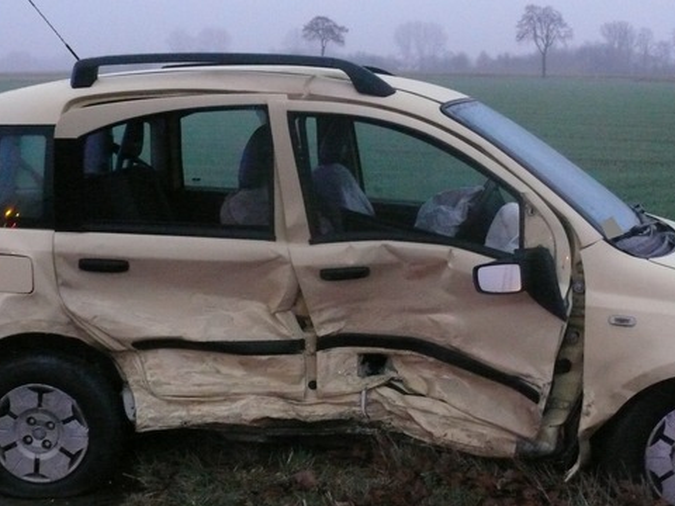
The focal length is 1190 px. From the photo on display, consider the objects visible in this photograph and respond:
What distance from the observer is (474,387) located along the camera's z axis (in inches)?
188

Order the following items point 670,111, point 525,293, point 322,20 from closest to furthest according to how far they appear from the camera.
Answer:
point 525,293, point 322,20, point 670,111

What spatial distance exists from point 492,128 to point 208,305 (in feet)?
4.62

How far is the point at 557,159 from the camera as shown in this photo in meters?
5.34

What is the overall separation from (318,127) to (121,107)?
2.71 feet

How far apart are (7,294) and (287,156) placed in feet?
4.19

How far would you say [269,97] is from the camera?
193 inches

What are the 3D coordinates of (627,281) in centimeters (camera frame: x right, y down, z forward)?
(111, 11, 451)

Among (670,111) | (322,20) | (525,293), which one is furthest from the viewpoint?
(670,111)

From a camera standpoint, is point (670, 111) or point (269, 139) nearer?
point (269, 139)

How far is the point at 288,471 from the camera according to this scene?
198 inches

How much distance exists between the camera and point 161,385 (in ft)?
16.3

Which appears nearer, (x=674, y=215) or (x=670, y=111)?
(x=674, y=215)

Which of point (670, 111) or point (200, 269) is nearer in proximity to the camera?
point (200, 269)

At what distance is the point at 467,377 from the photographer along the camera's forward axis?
188 inches

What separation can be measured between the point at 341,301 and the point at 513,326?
2.30 ft

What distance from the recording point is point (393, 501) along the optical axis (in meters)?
4.69

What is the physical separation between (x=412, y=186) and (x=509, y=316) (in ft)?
2.88

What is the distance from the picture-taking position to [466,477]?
4.80m

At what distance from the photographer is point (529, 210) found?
465 centimetres

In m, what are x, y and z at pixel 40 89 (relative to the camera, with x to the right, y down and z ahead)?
(-1.29, -0.71, 5.20)

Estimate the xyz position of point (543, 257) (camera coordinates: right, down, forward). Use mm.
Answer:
(781, 19, 4484)

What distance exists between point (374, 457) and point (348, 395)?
0.37 meters
